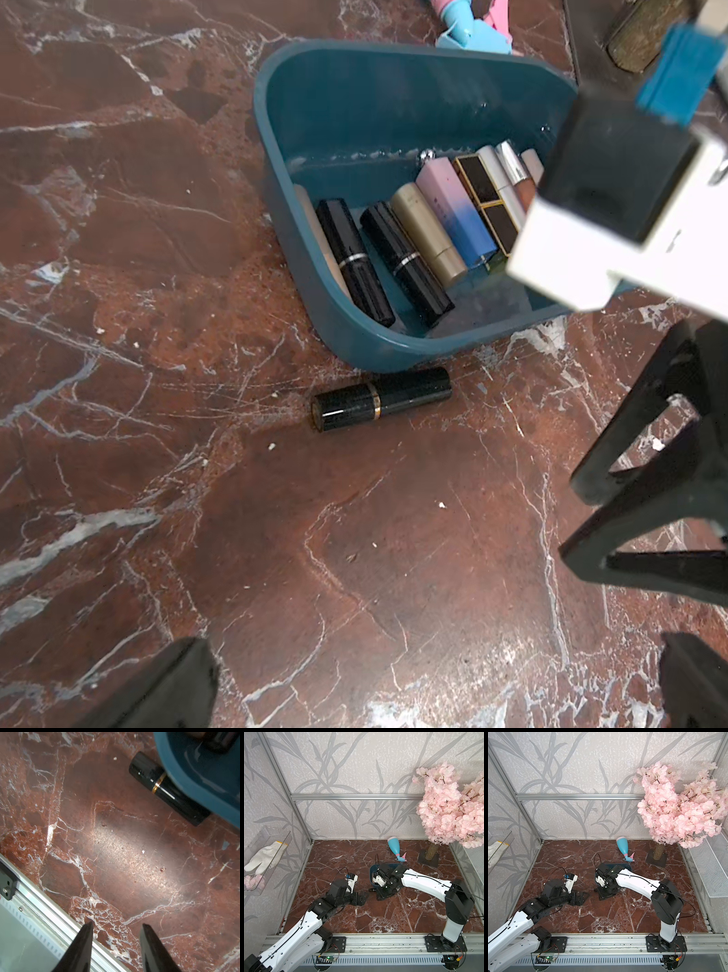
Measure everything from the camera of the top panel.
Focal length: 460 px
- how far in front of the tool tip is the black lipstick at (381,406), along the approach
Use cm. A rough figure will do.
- Roughly 16 cm
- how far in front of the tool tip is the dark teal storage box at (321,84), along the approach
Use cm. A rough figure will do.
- Roughly 23 cm
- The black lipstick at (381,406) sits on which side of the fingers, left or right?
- Left
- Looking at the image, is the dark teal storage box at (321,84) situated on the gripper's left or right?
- Left
